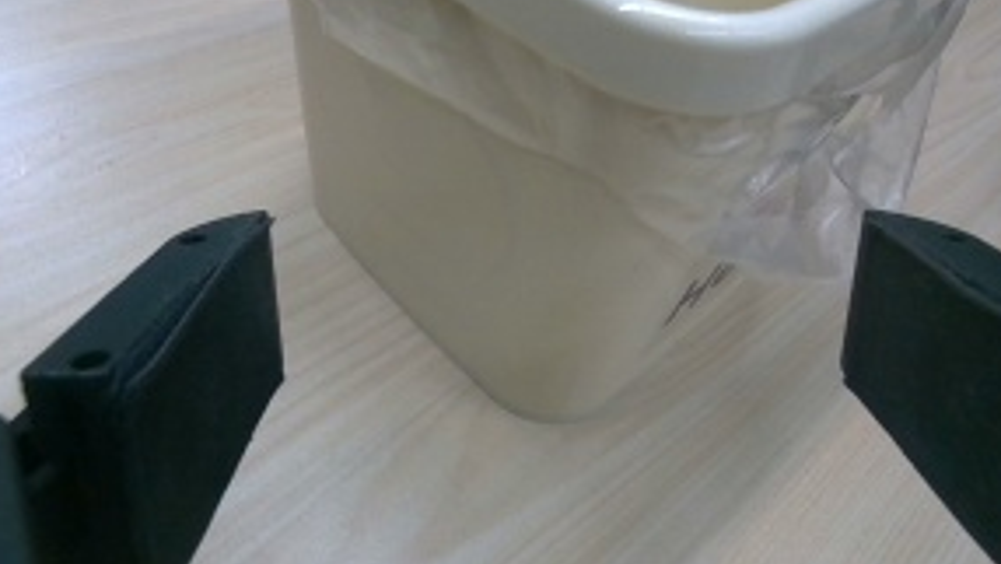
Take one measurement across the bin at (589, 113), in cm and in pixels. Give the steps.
Actual size ~ 18.7 cm
Edges: (302, 99), (929, 99)
Size in pixels = 929 - 302 = 627 px
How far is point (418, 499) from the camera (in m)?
0.217
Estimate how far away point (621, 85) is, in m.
0.133
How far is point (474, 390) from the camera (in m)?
0.243
